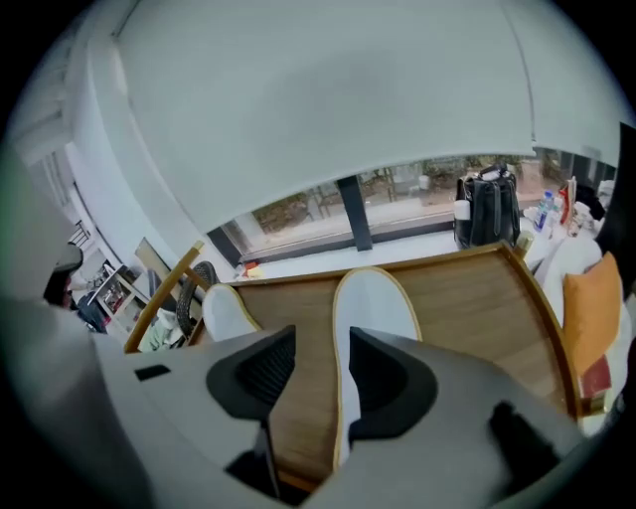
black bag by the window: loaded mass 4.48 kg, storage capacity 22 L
Query: Distance from the spot at (370,119) to the slipper at (374,308) in mm? No need to be exact.
Result: ~502 millimeters
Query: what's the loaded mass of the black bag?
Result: 4.48 kg
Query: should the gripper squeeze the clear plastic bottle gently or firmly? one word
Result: Gently
Query: Compute the norm of the vector from the spot at (332,121) to the spot at (235,162). Answer in mm. No need to be exact.
Result: ~396 millimeters
Query: Let me know the depth of the slipper at (374,308). Answer in mm. No need to be exact.
Result: ~182 millimeters
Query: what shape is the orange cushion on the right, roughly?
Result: Roughly square
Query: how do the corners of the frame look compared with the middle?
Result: Dark, heavily vignetted
